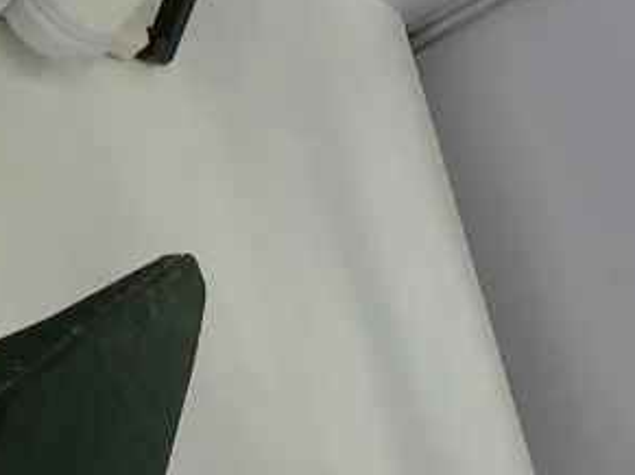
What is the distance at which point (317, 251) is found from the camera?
737 mm

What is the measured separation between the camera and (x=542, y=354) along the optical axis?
0.961 m

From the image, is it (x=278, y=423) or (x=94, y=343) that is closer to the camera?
(x=94, y=343)

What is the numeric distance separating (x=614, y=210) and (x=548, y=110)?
5.91 inches

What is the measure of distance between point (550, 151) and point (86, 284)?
620 mm

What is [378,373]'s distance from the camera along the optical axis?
740 mm

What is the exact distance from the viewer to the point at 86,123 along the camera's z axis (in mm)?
587

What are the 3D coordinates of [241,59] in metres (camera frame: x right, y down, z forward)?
(-0.065, -0.156, 0.753)

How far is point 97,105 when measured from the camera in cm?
60.0

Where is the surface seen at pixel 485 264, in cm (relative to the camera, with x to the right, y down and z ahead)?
(20.4, 3.3, 102.0)

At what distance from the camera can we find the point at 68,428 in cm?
10.6

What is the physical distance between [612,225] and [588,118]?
13.1 cm

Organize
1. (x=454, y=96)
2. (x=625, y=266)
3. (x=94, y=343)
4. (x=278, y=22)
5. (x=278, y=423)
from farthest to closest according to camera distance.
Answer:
(x=454, y=96) → (x=625, y=266) → (x=278, y=22) → (x=278, y=423) → (x=94, y=343)

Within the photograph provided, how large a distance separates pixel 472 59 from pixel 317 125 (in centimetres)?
34.4

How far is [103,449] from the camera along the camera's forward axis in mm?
117

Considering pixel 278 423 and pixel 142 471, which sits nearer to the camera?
pixel 142 471

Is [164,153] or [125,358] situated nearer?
[125,358]

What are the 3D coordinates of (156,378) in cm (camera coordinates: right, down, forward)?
(-2.4, 2.1, 13.5)

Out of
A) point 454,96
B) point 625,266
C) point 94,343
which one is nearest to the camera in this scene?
point 94,343

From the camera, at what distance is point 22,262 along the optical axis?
51.2 centimetres

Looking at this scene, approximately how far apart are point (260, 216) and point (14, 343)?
23.05 inches

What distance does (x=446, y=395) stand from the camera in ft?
2.653

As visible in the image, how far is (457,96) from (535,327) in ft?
1.023
